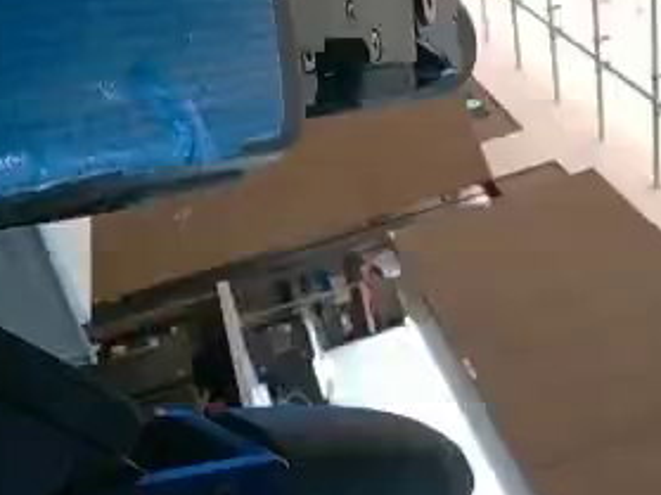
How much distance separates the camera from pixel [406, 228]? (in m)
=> About 3.729 meters.
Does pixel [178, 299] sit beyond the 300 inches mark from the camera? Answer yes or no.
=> No.
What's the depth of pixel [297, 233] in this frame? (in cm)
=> About 429.2 centimeters.
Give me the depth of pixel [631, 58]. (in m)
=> About 4.432 meters.
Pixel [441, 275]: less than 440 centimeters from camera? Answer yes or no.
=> Yes.
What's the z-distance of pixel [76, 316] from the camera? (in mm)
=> About 1104 millimeters.
